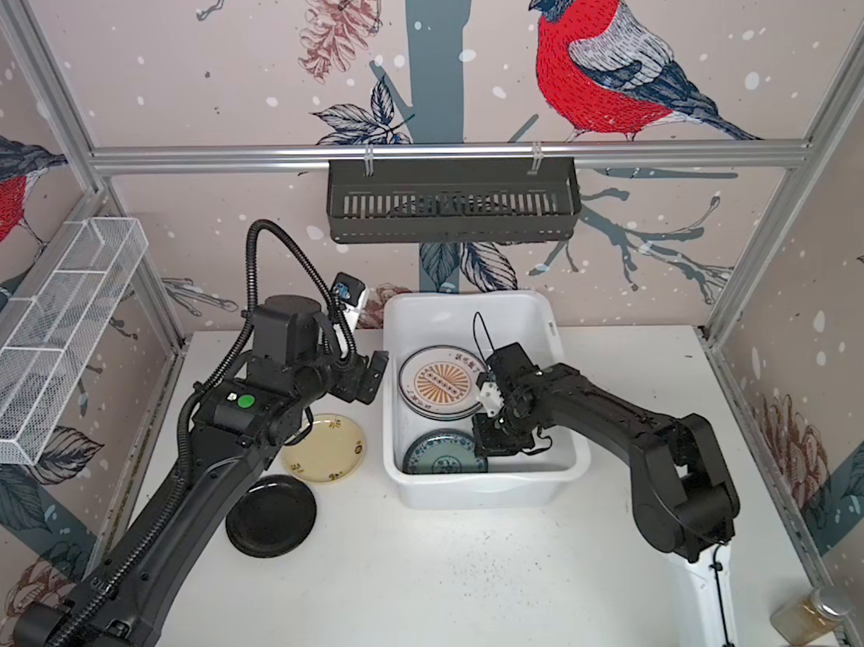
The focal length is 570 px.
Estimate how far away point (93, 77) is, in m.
0.88
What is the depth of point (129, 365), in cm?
112.4
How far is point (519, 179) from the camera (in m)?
0.95
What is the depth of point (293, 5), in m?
0.80
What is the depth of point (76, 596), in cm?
41.9
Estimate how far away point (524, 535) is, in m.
0.94
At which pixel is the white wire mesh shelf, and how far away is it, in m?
(1, 421), 0.706 m
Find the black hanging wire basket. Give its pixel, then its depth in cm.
(400, 201), 108.1 cm
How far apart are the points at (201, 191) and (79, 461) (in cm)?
51.3
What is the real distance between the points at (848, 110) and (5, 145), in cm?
125.0
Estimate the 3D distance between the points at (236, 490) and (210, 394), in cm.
10.3
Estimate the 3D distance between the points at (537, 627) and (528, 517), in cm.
17.9
